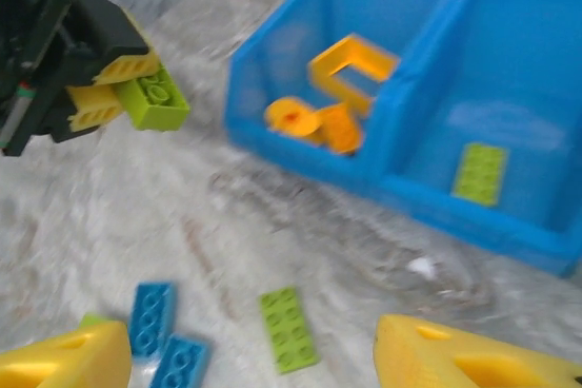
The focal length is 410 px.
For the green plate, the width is 3.2 cm.
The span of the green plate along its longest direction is 6.3 cm.
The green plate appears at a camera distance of 32.5 cm.
